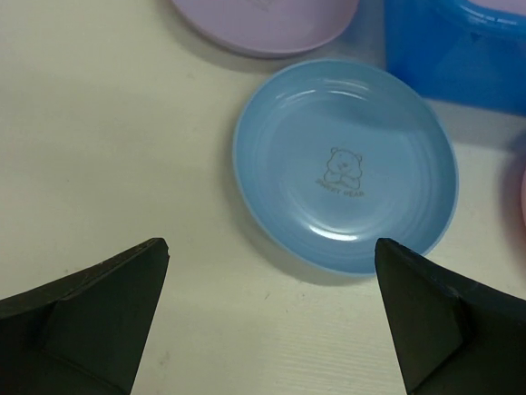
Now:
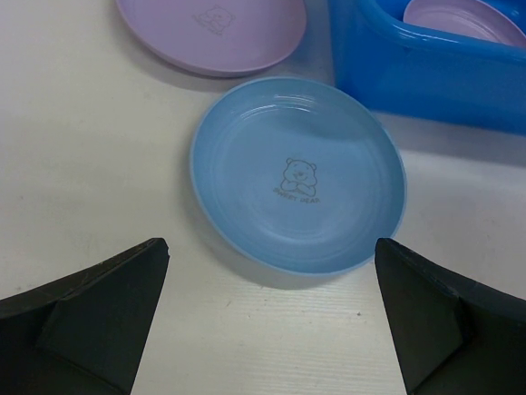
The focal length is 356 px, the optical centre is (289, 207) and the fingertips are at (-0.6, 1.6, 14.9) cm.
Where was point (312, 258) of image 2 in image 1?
[351, 255]
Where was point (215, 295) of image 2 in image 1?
[253, 287]
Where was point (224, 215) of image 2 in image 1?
[264, 205]
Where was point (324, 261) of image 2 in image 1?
[363, 258]
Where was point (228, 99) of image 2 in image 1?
[275, 82]
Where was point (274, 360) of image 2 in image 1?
[309, 356]
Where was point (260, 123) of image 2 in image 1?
[307, 108]
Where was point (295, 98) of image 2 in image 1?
[345, 83]
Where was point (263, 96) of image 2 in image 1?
[312, 80]
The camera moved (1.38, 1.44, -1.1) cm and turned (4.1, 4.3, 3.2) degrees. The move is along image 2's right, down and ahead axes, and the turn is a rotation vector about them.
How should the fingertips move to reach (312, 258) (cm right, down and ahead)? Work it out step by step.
Match in image 1: (351, 255)
Lens distortion: small
With the camera's turn undone = (351, 255) rotated by (-4.1, -4.3, -3.2) degrees = (328, 278)
Disparity in y = 278 - 258 = 20 px
Pixels from centre = 278 - 207 = 71 px
Depth = (focal length * move down - pixels from centre * move ahead) / disparity = (356 * 1.44 - 71 * (-1.1)) / 20 = (512.64 - (-78.1)) / 20 = 590.74 / 20 = 29.5 cm
Right of the camera = (x - centre x) * depth / focal length = (312 - 289) * 29.5 / 356 = 1.9 cm
Down from the camera = (y - centre y) * depth / focal length = (258 - 207) * 29.5 / 356 = 4.2 cm
Offset = (right, down, depth) - fingertips = (1.9, 4.2, 29.5) - (-0.6, 1.6, 14.9) = (2.5, 2.6, 14.6) cm
Between the fingers? no
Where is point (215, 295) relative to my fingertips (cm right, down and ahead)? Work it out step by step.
Match in image 1: (253, 287)
Lens distortion: small
With the camera's turn undone = (253, 287) rotated by (-4.1, -4.3, -3.2) degrees = (230, 318)
Disparity in y = 318 - 295 = 23 px
Pixels from centre = 318 - 207 = 111 px
Depth = (focal length * move down - pixels from centre * move ahead) / disparity = (356 * 1.44 - 111 * (-1.1)) / 23 = (512.64 - (-122.1)) / 23 = 634.74 / 23 = 27.6 cm
Right of the camera = (x - centre x) * depth / focal length = (215 - 289) * 27.6 / 356 = -5.7 cm
Down from the camera = (y - centre y) * depth / focal length = (295 - 207) * 27.6 / 356 = 6.8 cm
Offset = (right, down, depth) - fingertips = (-5.7, 6.8, 27.6) - (-0.6, 1.6, 14.9) = (-5.1, 5.2, 12.7) cm
Between the fingers? no
